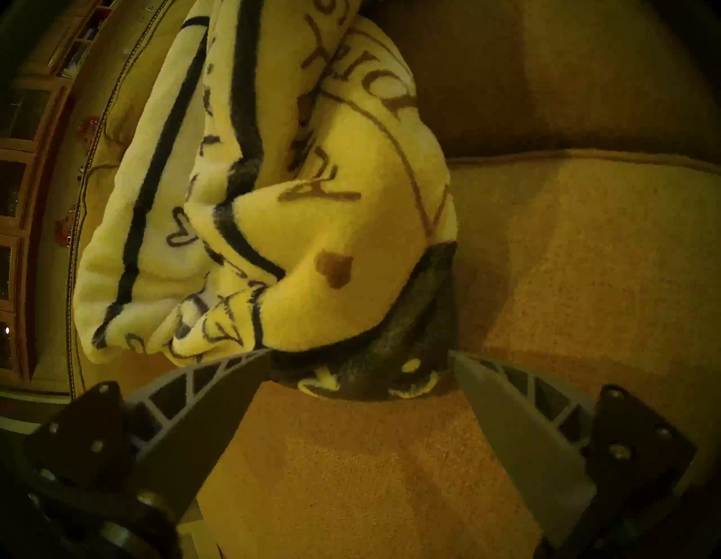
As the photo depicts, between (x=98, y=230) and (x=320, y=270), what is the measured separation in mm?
193

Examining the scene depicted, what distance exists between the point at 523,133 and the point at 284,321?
17.3cm

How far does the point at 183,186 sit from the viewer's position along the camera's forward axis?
18.6 centimetres

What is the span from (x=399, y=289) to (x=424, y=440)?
82mm

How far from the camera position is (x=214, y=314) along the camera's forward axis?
142 mm

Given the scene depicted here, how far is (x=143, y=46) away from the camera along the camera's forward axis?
0.383 meters

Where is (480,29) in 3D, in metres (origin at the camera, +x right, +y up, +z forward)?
(0.075, 0.157, 0.140)

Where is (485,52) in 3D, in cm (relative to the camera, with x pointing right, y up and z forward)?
(7.7, 14.0, 14.3)

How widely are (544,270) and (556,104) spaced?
0.101 meters

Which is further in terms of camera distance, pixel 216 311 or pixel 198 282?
pixel 198 282

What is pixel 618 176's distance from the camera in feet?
0.360

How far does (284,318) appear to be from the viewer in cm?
10.9

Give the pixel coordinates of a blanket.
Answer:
(390, 352)

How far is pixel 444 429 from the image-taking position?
0.419 feet

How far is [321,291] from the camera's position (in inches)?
3.97

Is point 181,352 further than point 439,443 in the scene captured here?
Yes

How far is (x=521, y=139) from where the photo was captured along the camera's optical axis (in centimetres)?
15.5

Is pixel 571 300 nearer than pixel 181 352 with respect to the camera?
Yes
